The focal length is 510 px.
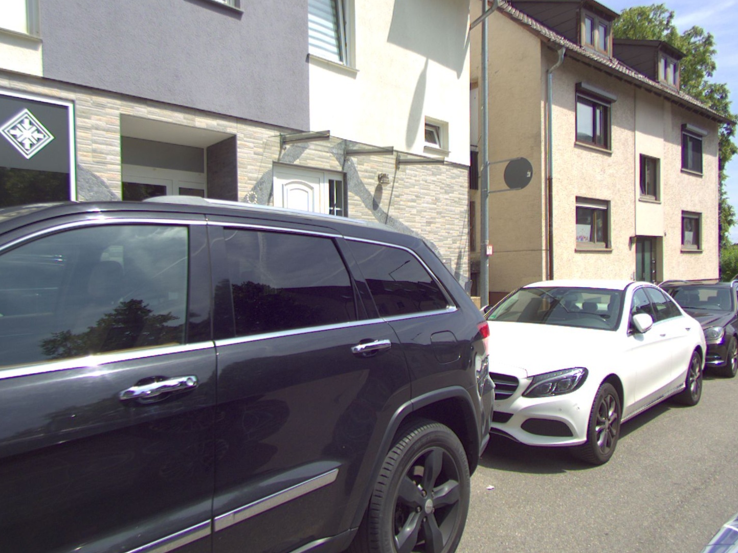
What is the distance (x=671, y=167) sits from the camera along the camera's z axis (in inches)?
697

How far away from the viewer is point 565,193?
13.4m

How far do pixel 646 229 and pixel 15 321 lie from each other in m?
17.4

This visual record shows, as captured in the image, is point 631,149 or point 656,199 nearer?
point 631,149

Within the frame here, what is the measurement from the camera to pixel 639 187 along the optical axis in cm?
1612

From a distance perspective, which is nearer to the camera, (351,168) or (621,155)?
(351,168)

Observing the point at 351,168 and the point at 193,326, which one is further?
the point at 351,168

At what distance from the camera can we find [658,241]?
57.7 feet

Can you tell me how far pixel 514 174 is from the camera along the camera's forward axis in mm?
9974

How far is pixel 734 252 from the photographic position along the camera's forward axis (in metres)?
26.5

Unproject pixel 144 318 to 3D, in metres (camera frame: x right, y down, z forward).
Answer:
(-1.40, 0.25, 3.08)

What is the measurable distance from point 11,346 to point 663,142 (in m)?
19.1

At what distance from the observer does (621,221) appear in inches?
606

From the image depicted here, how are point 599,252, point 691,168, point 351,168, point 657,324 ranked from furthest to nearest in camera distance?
point 691,168 > point 599,252 > point 351,168 > point 657,324

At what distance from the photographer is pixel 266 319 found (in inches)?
120

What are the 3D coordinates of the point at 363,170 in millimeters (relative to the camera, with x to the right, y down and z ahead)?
(-98, -1662, 8282)

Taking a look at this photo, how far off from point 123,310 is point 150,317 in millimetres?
162

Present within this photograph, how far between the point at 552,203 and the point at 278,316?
11.1 m

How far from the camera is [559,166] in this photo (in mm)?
13214

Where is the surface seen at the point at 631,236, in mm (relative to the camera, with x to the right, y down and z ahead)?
(7825, -1150, 15826)

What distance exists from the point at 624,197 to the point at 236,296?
52.6 feet

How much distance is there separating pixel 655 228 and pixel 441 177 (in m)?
10.5

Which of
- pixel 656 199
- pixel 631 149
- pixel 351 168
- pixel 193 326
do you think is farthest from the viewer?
pixel 656 199
